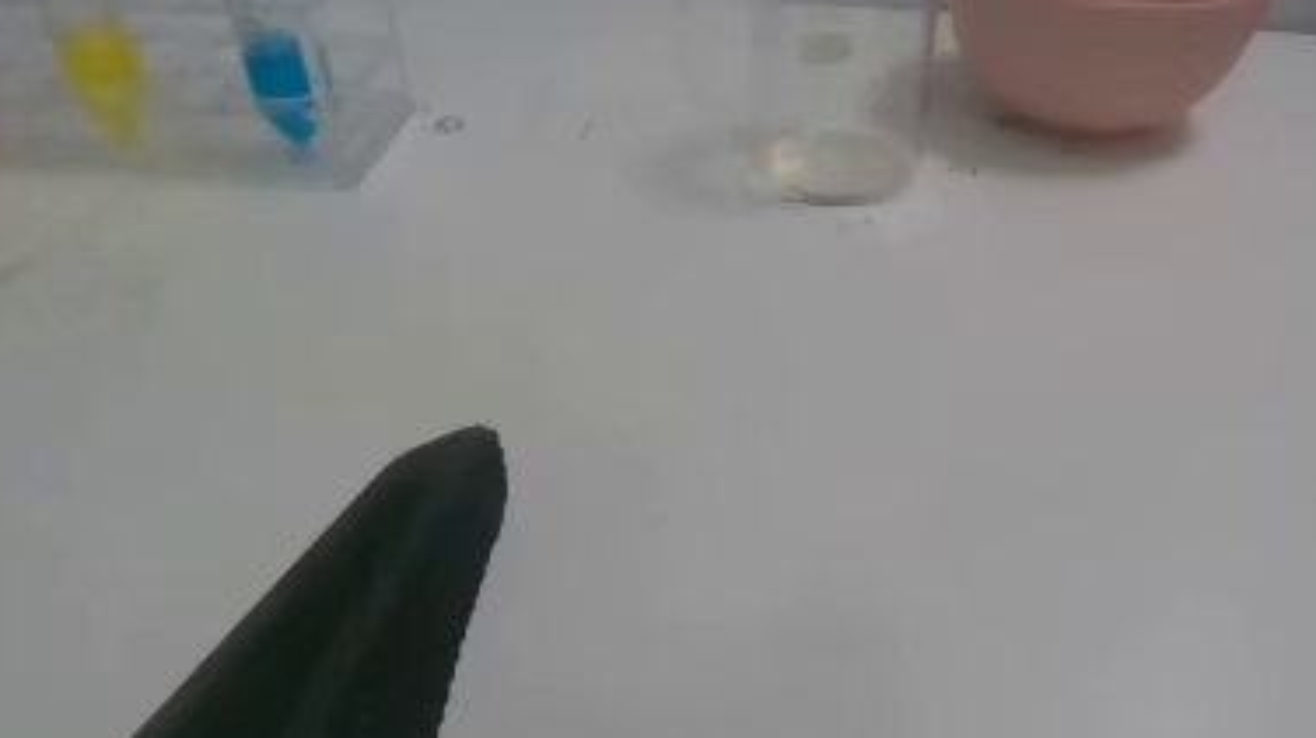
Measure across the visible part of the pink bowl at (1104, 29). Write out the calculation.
True size: about 12.7 cm
Edge pixels: (953, 19), (1261, 19)
Size in pixels = 1261 - 953 = 308 px
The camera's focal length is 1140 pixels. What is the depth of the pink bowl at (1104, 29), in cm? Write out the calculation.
Depth = focal length * true size / size in pixels = 1140 * 12.7 / 308 = 47.0 cm
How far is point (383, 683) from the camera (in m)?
0.09
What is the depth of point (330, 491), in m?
0.33
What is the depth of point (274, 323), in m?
0.39
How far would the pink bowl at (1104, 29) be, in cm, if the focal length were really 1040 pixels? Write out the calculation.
Depth = focal length * true size / size in pixels = 1040 * 12.7 / 308 = 42.9 cm
